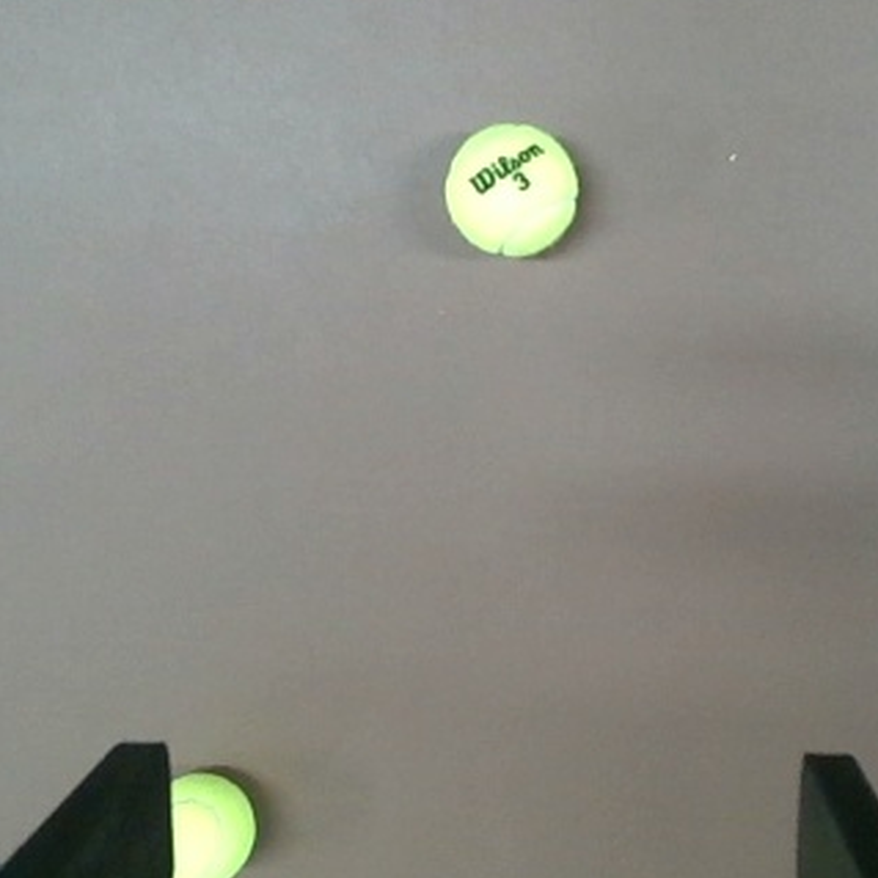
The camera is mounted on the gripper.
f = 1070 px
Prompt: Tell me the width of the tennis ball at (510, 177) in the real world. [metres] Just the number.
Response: 0.066

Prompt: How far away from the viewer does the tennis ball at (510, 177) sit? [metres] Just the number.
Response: 0.533

